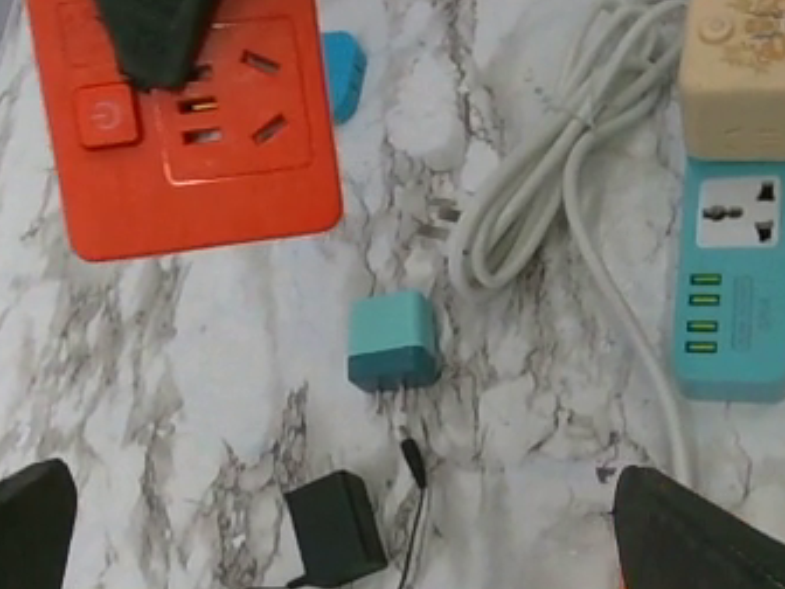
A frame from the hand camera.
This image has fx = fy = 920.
The span of the small teal cube located at (393,328) from edge to edge is 4.4 centimeters.
The image puts the small teal cube located at (393,328) at a depth of 46.2 centimeters.
In the comparison between the black adapter located at (332,513) and the beige cube socket, the closer to the camera is the beige cube socket.
The Euclidean distance from the black adapter located at (332,513) to the small teal cube located at (393,328) measures 9.6 centimeters.
